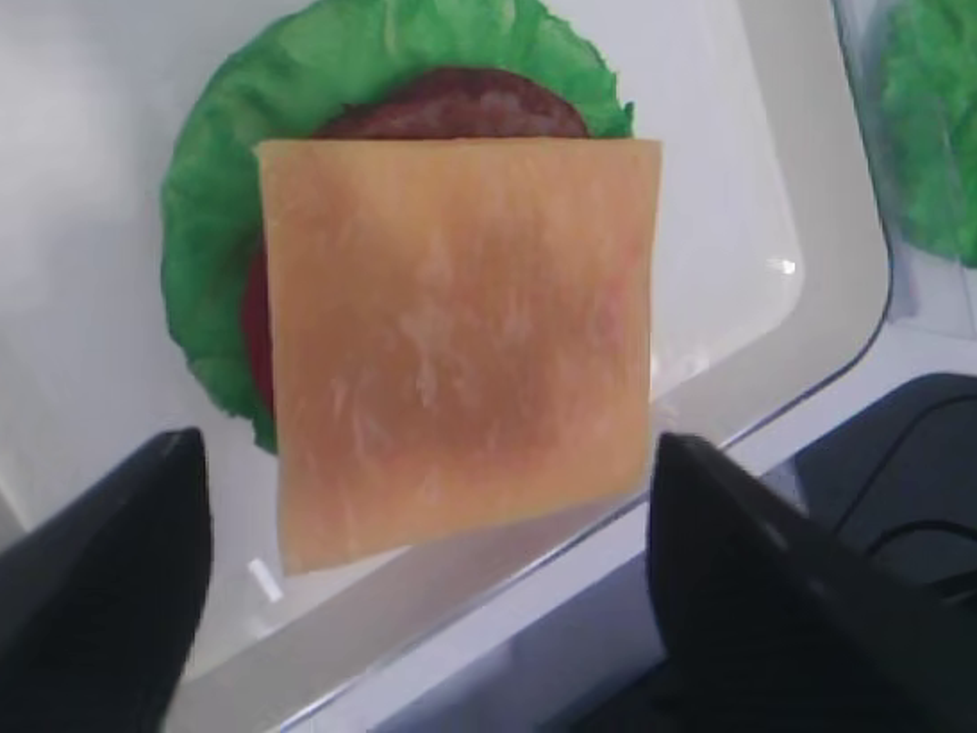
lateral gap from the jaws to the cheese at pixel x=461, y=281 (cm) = right 0.7
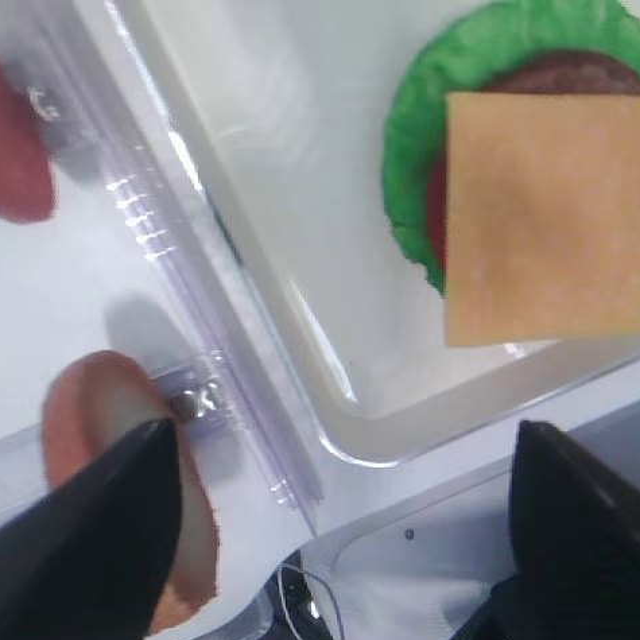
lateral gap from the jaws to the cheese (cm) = right 7.6
